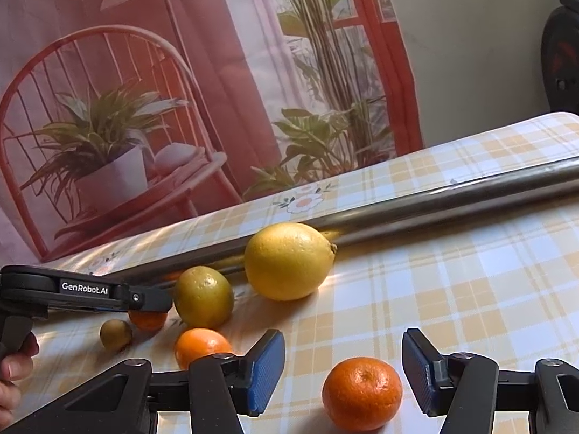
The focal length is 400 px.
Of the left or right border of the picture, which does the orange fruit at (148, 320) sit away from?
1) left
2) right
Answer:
2
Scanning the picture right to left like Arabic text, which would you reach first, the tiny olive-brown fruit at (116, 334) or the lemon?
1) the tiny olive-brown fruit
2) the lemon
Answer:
2
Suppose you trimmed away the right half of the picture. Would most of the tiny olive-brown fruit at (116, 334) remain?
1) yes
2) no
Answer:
1
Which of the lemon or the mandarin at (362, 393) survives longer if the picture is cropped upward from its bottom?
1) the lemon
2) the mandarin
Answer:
1
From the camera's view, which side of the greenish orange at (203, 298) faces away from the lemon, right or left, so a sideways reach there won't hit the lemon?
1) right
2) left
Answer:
2
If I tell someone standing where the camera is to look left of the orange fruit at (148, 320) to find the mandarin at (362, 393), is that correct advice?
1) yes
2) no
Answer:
2
